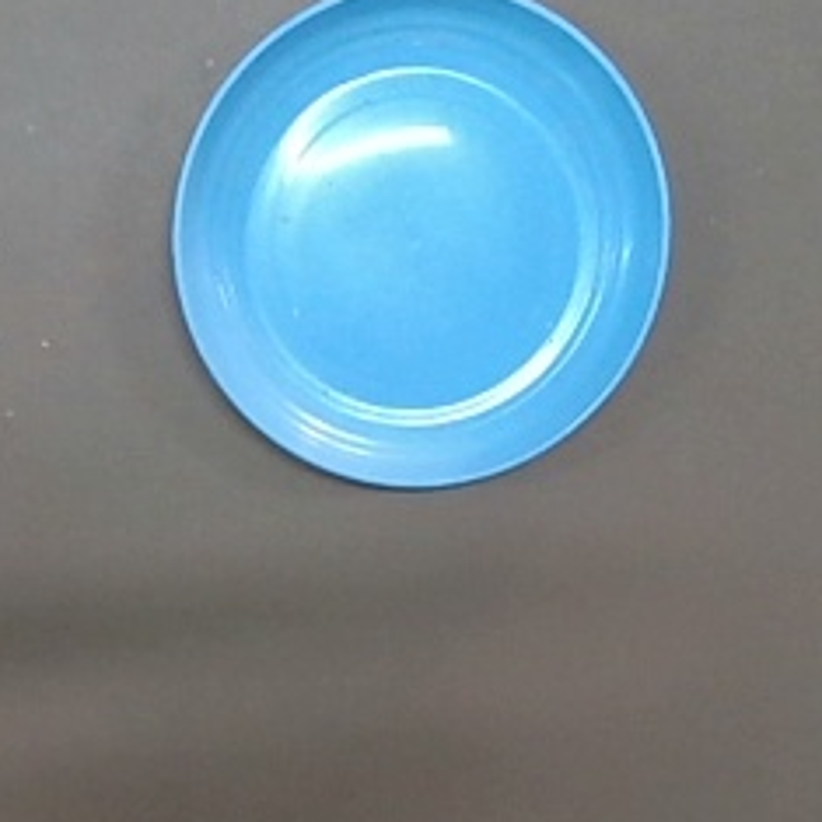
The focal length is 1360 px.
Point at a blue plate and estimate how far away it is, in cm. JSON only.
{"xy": [424, 187], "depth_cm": 55.5}
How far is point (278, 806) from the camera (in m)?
0.618
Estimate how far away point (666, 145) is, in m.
0.560
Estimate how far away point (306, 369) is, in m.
0.569
